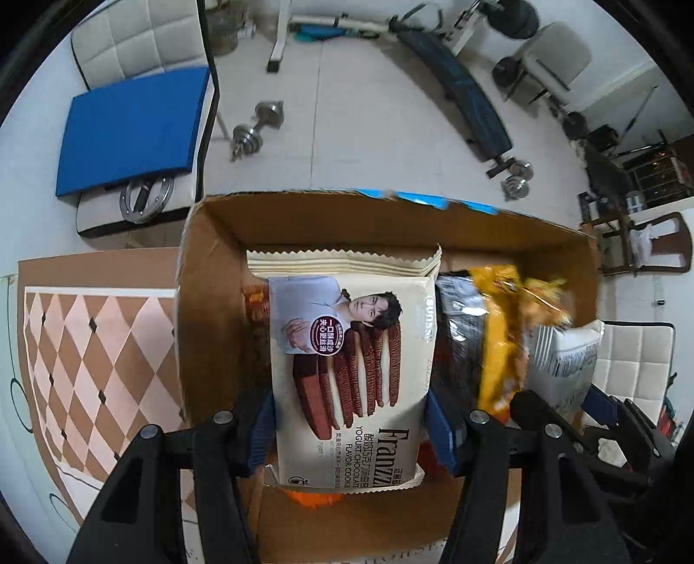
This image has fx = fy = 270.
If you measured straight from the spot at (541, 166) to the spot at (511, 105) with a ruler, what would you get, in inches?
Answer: around 20.7 inches
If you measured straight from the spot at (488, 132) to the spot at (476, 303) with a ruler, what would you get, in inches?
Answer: around 53.3 inches
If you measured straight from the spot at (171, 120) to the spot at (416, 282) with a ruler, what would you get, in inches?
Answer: around 26.1 inches
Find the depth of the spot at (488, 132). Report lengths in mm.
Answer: around 1065 millimeters
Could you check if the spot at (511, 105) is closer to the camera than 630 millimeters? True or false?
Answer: false
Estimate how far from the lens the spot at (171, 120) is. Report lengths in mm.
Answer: around 407 millimeters
